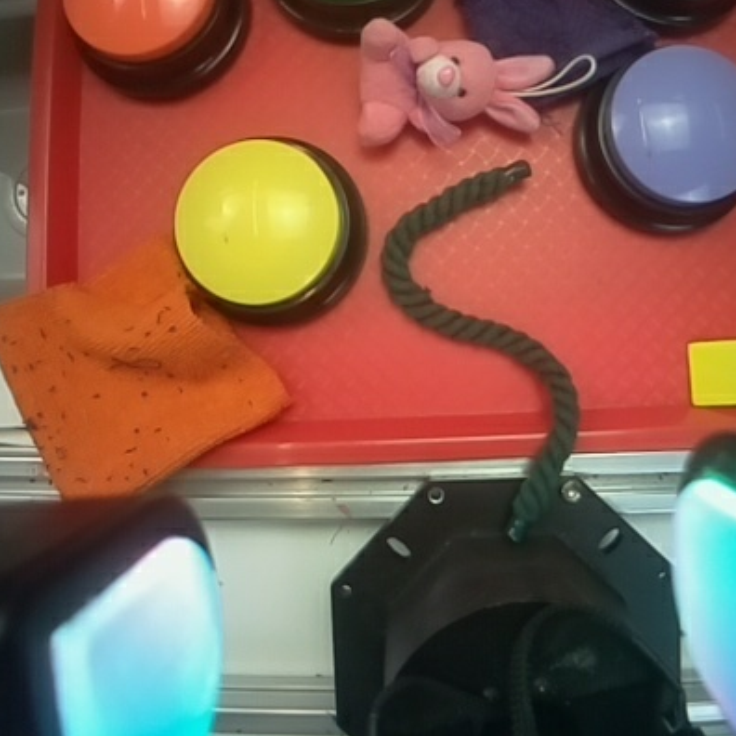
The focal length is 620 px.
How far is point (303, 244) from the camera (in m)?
0.26
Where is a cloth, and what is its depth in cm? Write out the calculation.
Position in the image: (131, 378)
Opposite edges: (25, 419), (226, 322)
Size in the image = √((226 - 25)² + (419 - 322)²) = 223 px
True size ≈ 9.6 cm
Distance = focal length × true size / size in the image = 620 × 9.6 / 223 = 26.7 cm
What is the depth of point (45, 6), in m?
0.29
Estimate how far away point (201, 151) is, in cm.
29.8
